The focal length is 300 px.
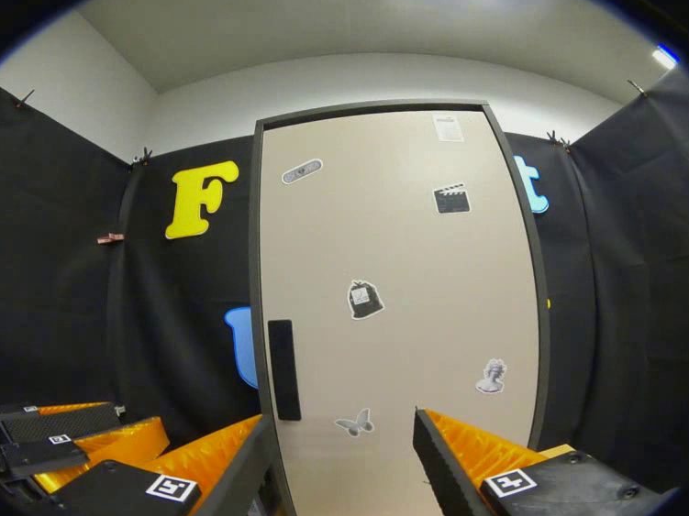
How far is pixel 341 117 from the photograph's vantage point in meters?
0.43

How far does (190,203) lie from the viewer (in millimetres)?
917

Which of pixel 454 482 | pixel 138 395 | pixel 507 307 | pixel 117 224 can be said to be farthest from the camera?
pixel 117 224

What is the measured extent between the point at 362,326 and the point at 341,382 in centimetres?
9.0

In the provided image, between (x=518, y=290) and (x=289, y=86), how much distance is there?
1554mm

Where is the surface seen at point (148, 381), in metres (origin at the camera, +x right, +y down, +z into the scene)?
(-0.665, 0.458, 0.744)

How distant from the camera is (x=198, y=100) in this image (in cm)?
125.4

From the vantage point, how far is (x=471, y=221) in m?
0.36

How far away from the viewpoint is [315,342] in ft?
1.21

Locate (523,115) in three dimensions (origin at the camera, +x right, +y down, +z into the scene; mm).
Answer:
(904, -851, 1127)

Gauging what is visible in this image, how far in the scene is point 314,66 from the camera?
1.39 metres

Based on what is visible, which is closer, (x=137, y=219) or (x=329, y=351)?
(x=329, y=351)

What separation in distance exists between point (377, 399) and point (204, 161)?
105.2 centimetres

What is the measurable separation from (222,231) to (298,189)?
0.56 m

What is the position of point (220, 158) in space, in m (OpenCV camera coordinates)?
(-0.452, -0.429, 0.964)

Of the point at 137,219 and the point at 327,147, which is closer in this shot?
the point at 327,147

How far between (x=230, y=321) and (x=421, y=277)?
0.64 metres

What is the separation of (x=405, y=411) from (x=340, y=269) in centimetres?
23.4

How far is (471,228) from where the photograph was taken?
1.181 feet

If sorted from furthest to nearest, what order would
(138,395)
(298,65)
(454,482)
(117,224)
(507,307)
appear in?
(298,65) > (117,224) > (138,395) > (507,307) > (454,482)

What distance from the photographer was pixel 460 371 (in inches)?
13.01

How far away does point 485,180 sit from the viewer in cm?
36.1

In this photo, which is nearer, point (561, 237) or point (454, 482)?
point (454, 482)
